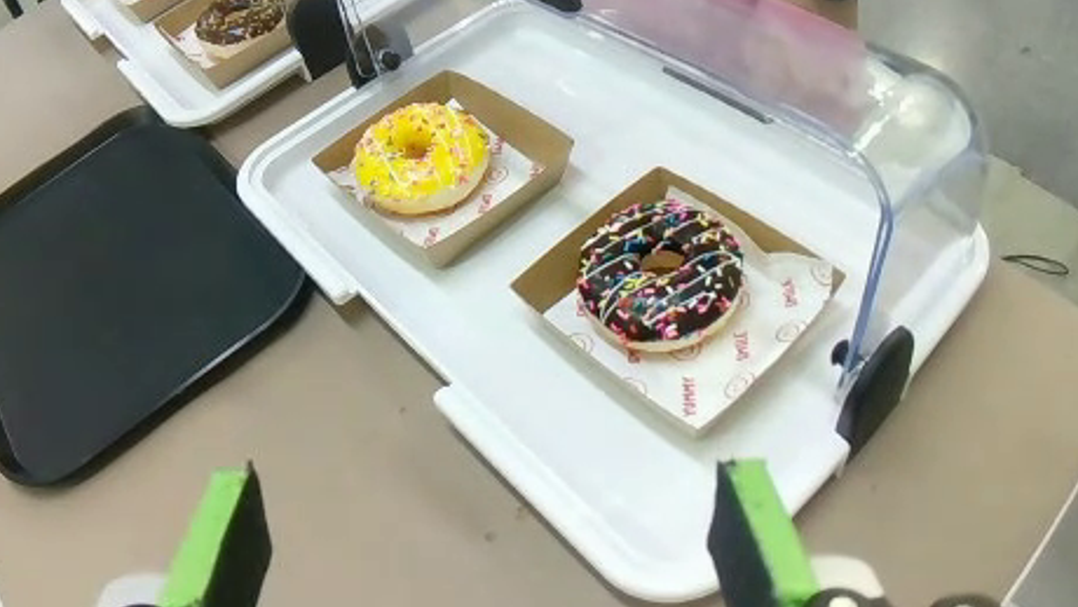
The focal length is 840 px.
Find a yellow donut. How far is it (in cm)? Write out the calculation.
Pixel: (420, 158)
Edge pixels: (355, 159), (488, 159)
Apparent span = 488 - 355 = 133 px
True span ≈ 9.2 cm
Depth = focal length * true span / apparent span = 840 * 9.2 / 133 = 58.1 cm
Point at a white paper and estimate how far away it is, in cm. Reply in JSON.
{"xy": [697, 380], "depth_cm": 43.2}
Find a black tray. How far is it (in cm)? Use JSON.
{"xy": [104, 287], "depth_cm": 60.1}
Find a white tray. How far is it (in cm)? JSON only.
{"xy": [624, 483], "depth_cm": 39.3}
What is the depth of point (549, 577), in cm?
38.0
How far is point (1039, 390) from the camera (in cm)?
37.6
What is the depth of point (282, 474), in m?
0.454
